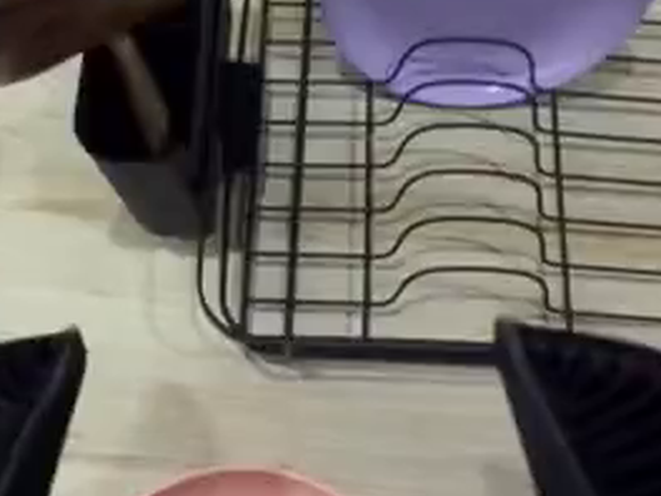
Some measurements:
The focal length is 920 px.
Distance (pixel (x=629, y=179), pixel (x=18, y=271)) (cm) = 35.0
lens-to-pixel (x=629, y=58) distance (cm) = 57.0
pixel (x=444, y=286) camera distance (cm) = 50.9
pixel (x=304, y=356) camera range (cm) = 49.1
